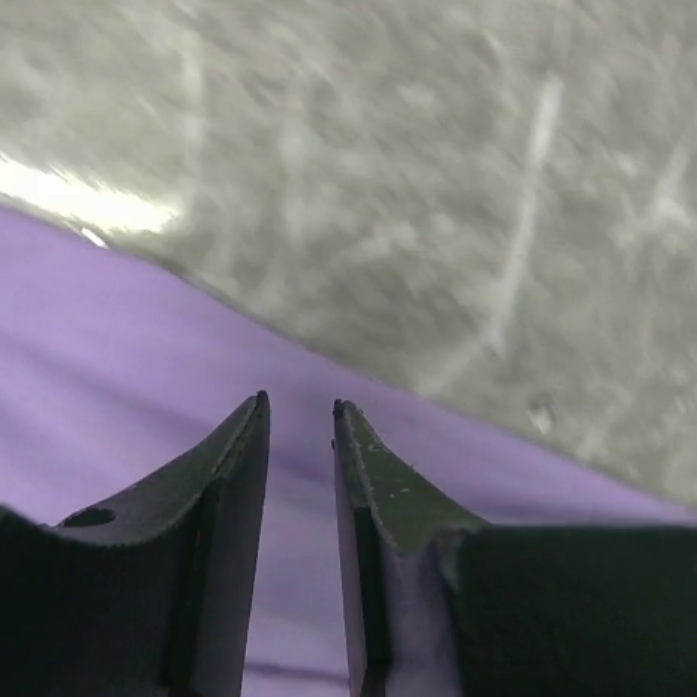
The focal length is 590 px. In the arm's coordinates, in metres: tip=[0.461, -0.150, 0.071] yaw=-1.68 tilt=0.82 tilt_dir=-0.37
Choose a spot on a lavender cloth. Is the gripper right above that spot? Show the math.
Lavender cloth: pixel (33, 366)
Going straight down, the gripper lands at: (264, 376)
Error right in the picture ≈ -0.073 m
Error up in the picture ≈ 0.005 m
Picture right, in the arm's axes = (cos(yaw), sin(yaw)) = (cos(-1.68), sin(-1.68)) = (-0.109, -0.994)
Picture up, in the arm's axes = (-sin(yaw), cos(yaw)) = (0.994, -0.109)
Move = error right · picture right + error up · picture up = -0.073 · (-0.109, -0.994) + 0.005 · (0.994, -0.109) = (0.013, 0.072) m
Target = tip + move = (0.461, -0.150) + (0.013, 0.072) = (0.474, -0.078) m
Length of the move = √(0.013² + 0.072²) = 0.073 m
Lined up (within 0.02 m)? 0.073 ≥ 0.02, so no
